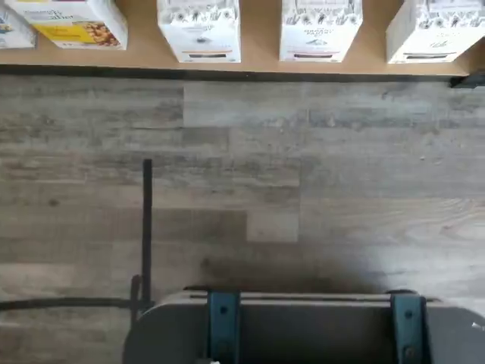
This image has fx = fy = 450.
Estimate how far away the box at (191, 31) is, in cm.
72.1
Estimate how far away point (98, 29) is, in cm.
79.0
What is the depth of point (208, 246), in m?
0.938
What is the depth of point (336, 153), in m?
0.938
